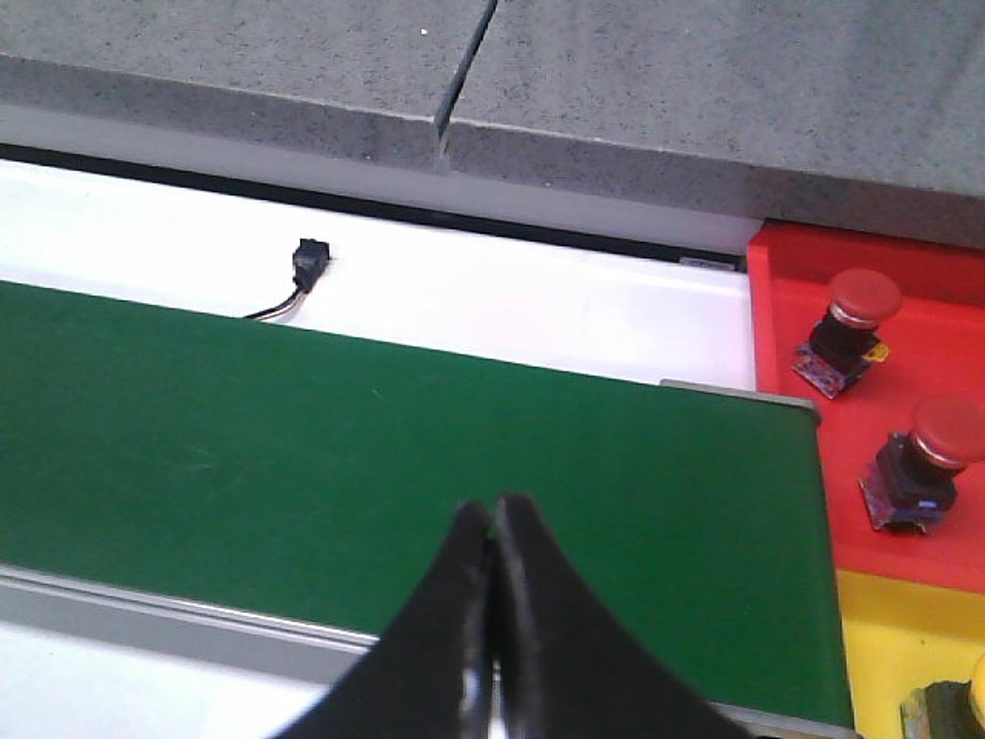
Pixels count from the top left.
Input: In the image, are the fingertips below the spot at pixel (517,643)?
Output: no
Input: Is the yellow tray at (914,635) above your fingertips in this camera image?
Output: no
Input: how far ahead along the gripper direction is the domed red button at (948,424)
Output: 23.0 cm
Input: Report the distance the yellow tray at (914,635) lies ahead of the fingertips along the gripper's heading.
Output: 20.3 cm
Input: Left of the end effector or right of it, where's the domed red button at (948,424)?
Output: right
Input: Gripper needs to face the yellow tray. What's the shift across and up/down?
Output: 20.3 cm right and 18.8 cm down
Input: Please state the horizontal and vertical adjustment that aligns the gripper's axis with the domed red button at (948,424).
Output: 21.3 cm right and 8.8 cm down
